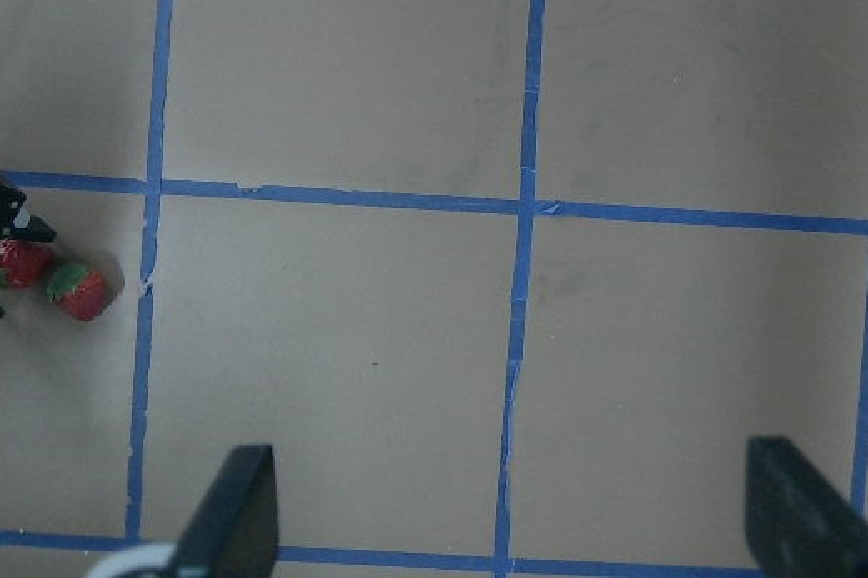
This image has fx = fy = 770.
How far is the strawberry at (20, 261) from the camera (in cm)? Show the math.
Actual size ≈ 2.8 cm
Endpoints: (20, 242), (20, 287)
Apparent size = 287 - 242 = 45 px
Distance = focal length * actual size / apparent size = 770 * 2.8 / 45 = 47.9 cm
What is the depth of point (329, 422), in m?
0.505
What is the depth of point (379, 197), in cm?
50.6
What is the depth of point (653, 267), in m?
0.510
